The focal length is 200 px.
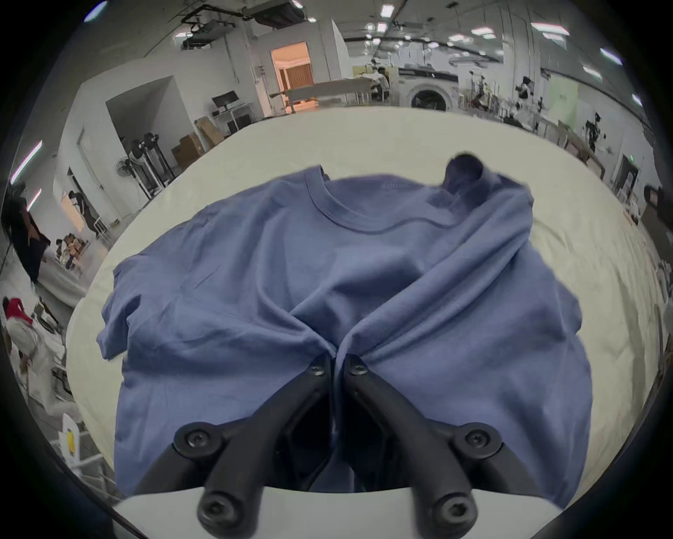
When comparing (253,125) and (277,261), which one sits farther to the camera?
(253,125)

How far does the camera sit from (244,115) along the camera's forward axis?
403.0cm

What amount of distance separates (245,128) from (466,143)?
2.856 feet

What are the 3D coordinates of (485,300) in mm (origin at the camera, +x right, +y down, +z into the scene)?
(141, 29, 153)

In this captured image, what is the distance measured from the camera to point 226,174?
0.307 meters

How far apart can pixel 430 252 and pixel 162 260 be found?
0.335m

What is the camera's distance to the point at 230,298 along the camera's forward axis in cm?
17.7

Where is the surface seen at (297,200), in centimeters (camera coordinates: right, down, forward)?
(-4.7, -8.2, 22.4)

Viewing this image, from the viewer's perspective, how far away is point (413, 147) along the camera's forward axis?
0.284 metres

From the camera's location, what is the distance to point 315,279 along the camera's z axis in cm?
17.6

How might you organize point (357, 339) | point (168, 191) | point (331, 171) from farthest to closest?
point (168, 191) > point (331, 171) > point (357, 339)

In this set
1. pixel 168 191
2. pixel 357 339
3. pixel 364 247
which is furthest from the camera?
pixel 168 191

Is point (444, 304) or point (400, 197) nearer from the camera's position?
point (444, 304)

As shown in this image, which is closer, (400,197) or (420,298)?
(420,298)

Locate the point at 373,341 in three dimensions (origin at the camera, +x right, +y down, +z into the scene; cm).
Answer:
(2.8, 5.5, 14.4)

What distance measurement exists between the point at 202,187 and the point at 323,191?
25.3cm

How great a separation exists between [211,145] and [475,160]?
18.623 ft

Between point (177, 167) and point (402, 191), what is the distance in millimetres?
5758

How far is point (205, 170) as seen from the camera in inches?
14.73

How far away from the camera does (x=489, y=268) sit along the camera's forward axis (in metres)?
0.154

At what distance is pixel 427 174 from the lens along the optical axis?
0.220 meters

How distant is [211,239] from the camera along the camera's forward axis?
0.213 metres

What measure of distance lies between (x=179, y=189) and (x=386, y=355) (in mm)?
503
